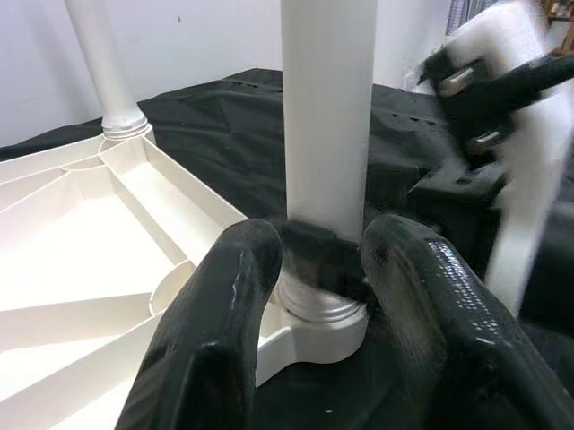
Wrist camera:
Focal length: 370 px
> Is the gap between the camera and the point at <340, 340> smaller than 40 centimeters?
yes
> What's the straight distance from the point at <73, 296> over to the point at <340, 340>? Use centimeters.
15.9 centimeters
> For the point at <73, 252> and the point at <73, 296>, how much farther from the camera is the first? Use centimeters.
3.8 centimeters
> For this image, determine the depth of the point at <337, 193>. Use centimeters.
14.5 centimeters
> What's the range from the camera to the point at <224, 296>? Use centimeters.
6.2 centimeters
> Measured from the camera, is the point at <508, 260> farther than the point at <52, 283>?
no
